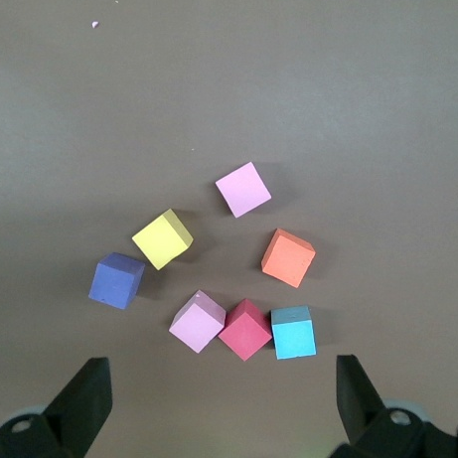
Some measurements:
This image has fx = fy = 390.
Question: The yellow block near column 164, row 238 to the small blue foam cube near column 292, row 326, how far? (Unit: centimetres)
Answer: Approximately 23.6 cm

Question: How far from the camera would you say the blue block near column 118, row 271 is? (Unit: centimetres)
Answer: Approximately 57.6 cm

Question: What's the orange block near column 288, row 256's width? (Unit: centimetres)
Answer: Approximately 6.6 cm

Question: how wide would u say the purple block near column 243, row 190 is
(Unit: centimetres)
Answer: Approximately 5.6 cm

